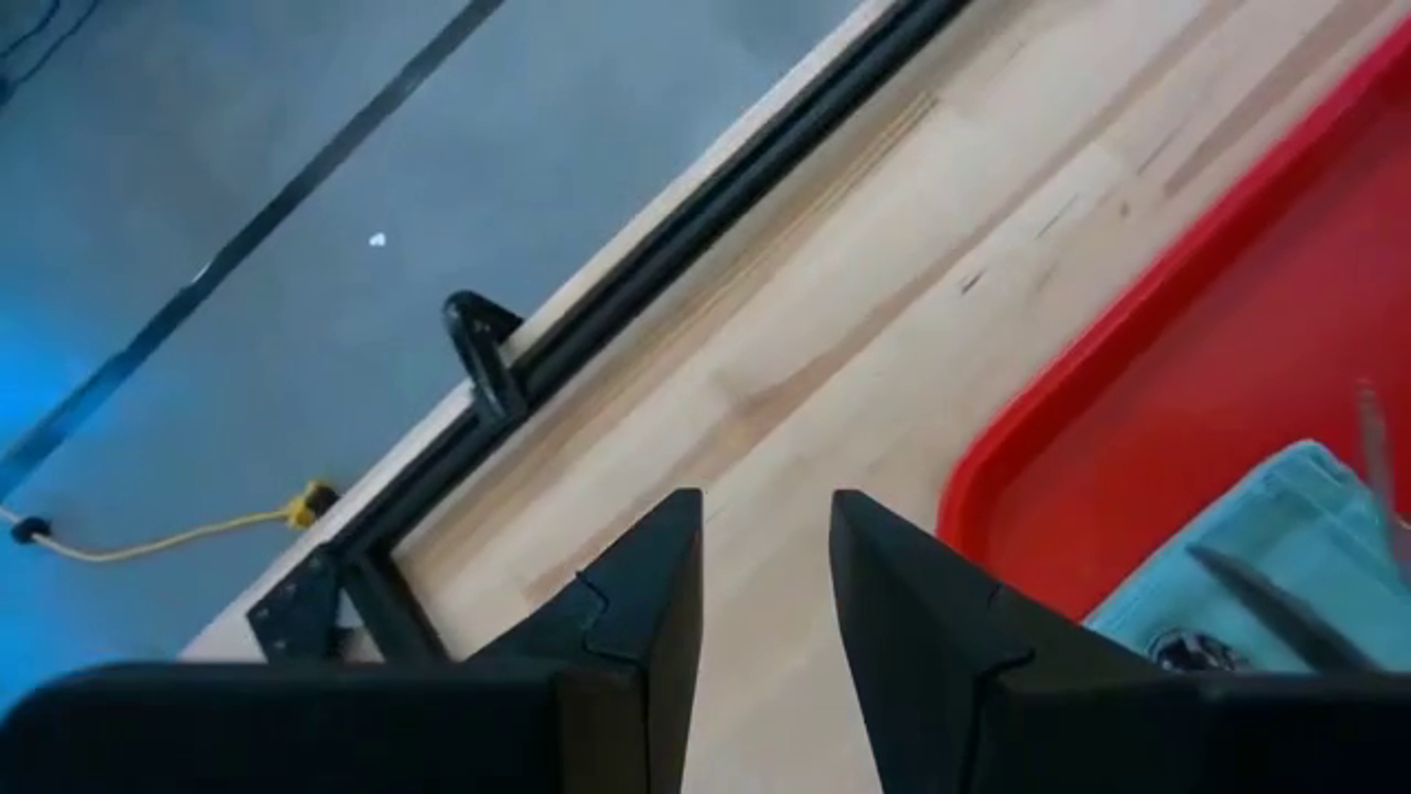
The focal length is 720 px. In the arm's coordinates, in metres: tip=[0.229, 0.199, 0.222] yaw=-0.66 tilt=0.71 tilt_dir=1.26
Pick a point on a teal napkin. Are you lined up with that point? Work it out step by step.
Teal napkin: at (1290, 521)
Spot straight below the gripper: (880, 596)
Gap right in the picture ≈ 0.152 m
Gap up in the picture ≈ 0.022 m
Picture right, in the arm's axes = (cos(yaw), sin(yaw)) = (cos(-0.66), sin(-0.66)) = (0.790, -0.613)
Picture up, in the arm's axes = (-sin(yaw), cos(yaw)) = (0.613, 0.790)
Move = gap right × picture right + gap up × picture up = 0.152 × (0.790, -0.613) + 0.022 × (0.613, 0.790) = (0.134, -0.076) m
Target = tip + move = (0.229, 0.199) + (0.134, -0.076) = (0.363, 0.123) m
Distance to move = √(0.134² + (-0.076)²) = 0.154 m
Lined up (within 0.02 m)? 0.154 ≥ 0.02, so no
